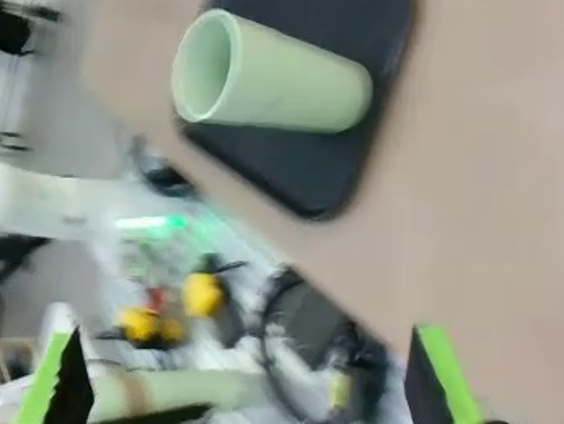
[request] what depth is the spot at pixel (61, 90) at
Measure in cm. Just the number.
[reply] 360
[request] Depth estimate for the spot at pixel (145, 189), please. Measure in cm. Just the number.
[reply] 104
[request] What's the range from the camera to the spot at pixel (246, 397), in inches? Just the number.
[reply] 34
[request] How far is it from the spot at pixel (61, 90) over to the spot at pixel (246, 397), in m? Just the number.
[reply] 3.24
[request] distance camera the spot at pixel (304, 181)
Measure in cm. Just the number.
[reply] 59
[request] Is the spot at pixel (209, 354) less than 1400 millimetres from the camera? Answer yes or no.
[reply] Yes.
